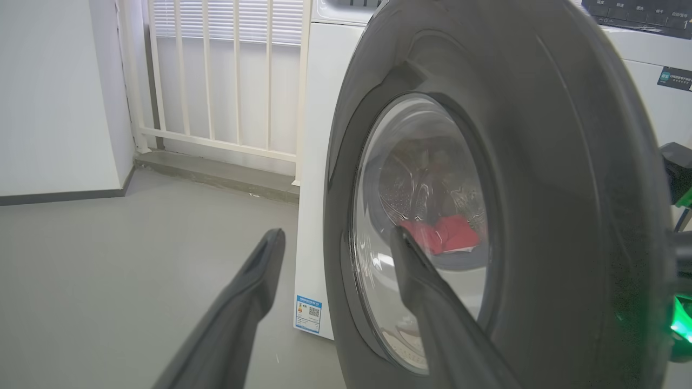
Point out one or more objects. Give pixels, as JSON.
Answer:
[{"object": "glass porthole", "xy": [427, 162]}]

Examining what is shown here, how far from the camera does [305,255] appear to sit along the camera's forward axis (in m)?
0.603

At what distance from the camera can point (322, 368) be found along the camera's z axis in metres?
0.642

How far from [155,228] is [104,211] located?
34.3 centimetres

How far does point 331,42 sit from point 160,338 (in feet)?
2.615

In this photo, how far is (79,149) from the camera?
1210 mm

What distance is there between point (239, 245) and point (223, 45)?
43.66 inches

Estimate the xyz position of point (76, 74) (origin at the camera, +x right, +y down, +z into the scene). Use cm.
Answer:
(-121.6, -60.8, 109.9)

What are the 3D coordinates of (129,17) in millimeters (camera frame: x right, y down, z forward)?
(-1225, -1084, 1385)

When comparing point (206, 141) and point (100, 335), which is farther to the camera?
point (206, 141)

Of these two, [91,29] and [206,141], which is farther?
[206,141]

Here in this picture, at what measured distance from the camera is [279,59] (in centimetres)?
134.7

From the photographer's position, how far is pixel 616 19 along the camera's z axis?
33.5 cm

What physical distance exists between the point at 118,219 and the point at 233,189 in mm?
579

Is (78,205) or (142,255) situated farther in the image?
(78,205)

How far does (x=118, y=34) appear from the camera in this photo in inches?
54.39

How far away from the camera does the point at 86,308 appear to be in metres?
0.705

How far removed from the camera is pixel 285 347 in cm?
68.4
